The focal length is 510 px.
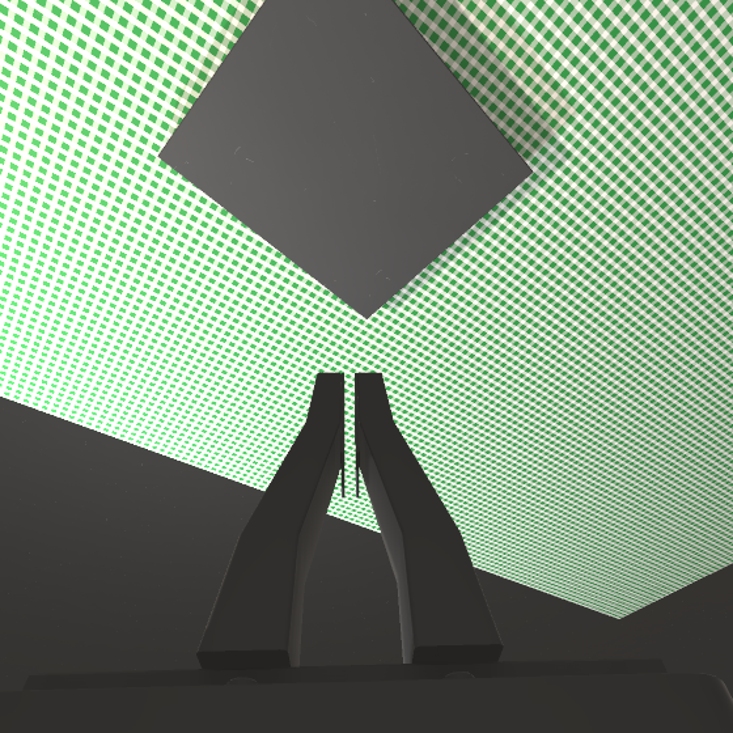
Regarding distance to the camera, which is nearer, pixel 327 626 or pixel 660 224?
pixel 660 224

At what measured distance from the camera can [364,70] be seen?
0.308 meters

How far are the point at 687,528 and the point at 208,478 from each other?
1.309 m

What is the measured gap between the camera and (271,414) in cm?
51.4

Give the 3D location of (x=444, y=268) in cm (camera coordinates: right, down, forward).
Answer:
(6.3, -7.9, 41.9)

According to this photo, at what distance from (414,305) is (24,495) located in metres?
1.684

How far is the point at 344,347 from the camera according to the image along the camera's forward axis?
46.5 cm

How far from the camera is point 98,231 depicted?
385 millimetres

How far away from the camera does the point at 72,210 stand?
0.374 metres

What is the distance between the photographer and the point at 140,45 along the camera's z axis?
1.023ft

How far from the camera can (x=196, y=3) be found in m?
0.300

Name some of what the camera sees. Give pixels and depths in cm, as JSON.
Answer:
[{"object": "box", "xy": [344, 145], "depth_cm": 33.5}]

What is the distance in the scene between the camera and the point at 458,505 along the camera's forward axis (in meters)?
0.627

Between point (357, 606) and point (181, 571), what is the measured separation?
748 mm

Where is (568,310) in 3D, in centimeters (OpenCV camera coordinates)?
(17.7, -4.9, 45.1)

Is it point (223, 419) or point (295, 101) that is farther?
point (223, 419)

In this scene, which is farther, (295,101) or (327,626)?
(327,626)

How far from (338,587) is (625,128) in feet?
6.671
